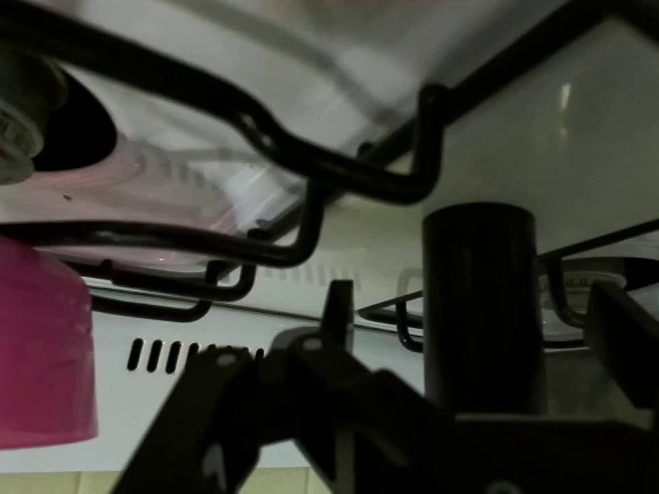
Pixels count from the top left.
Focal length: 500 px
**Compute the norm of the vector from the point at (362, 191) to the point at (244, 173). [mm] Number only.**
113

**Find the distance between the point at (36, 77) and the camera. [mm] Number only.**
176

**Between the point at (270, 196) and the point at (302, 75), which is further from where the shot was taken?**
point at (270, 196)

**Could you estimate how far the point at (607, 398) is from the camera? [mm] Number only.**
225

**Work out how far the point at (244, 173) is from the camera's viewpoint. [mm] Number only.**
203

